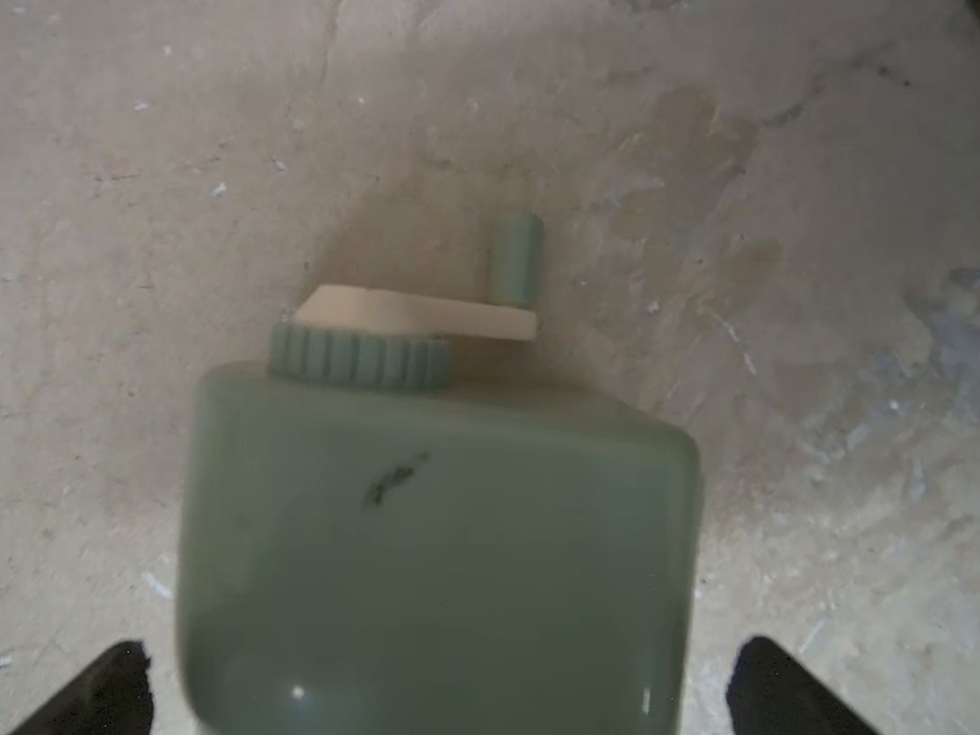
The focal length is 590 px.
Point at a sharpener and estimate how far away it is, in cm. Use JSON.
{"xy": [436, 541], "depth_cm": 8.5}
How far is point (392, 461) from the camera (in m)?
0.085
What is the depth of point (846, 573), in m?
0.141
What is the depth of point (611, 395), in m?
0.142
